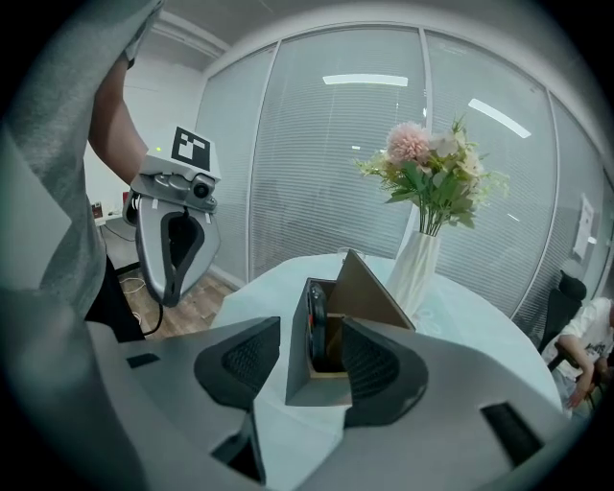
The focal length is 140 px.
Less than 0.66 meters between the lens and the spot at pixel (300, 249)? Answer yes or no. No
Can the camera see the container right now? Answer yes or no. Yes
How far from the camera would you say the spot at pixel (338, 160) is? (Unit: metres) 0.751 meters
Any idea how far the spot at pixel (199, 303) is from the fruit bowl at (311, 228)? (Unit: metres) No fruit bowl visible
